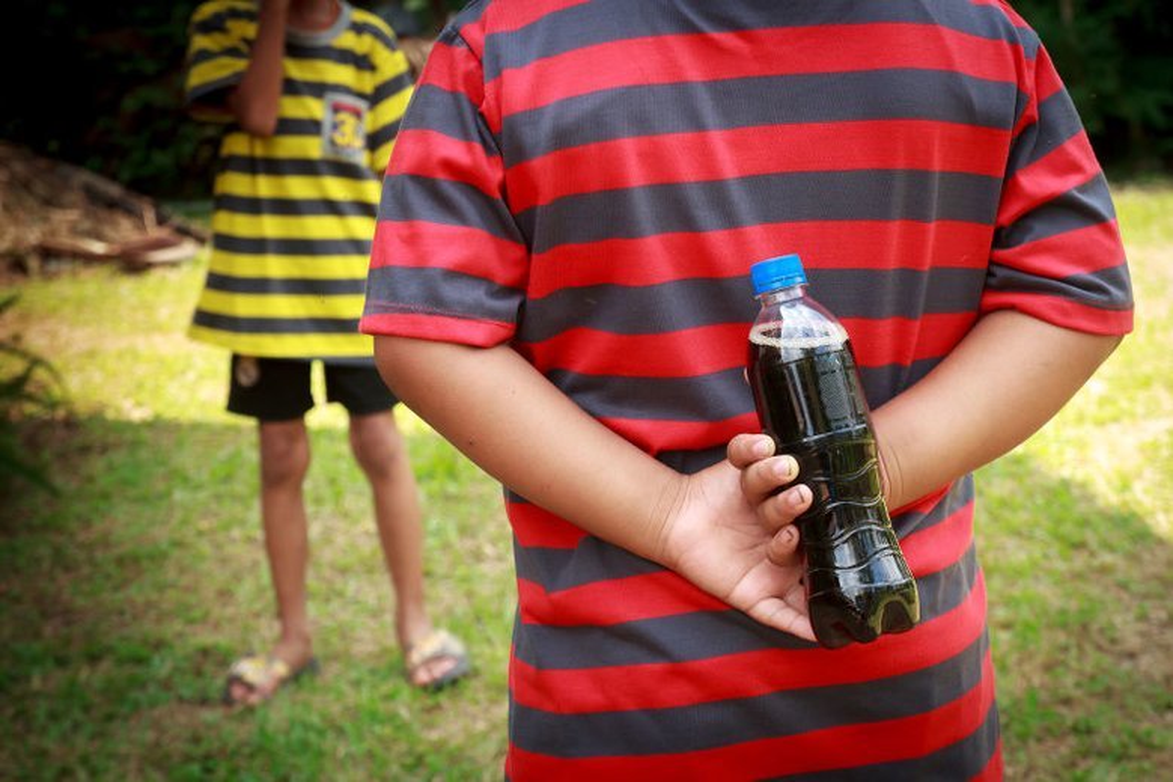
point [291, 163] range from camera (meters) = 1.73
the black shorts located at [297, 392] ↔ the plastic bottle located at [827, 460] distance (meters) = 0.94
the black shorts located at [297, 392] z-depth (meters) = 1.76
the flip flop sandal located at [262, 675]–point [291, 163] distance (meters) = 0.59
